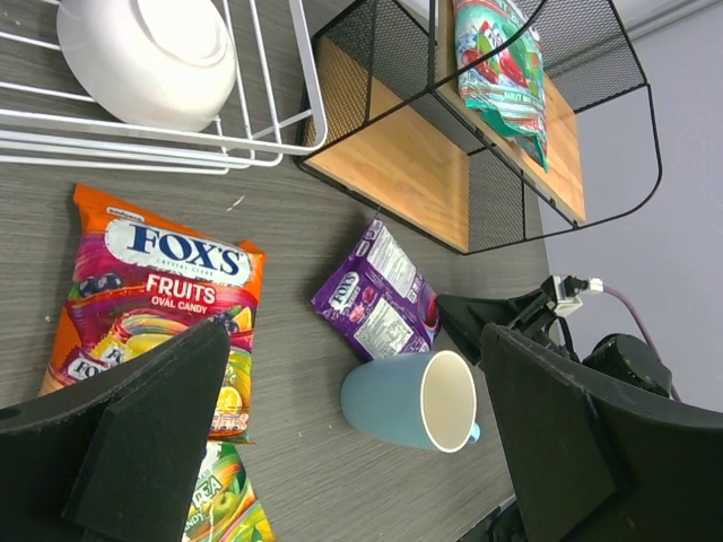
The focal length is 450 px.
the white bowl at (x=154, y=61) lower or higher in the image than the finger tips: higher
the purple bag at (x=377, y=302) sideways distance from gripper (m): right 0.020
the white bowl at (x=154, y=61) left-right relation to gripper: left
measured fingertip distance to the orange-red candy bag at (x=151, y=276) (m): 0.179
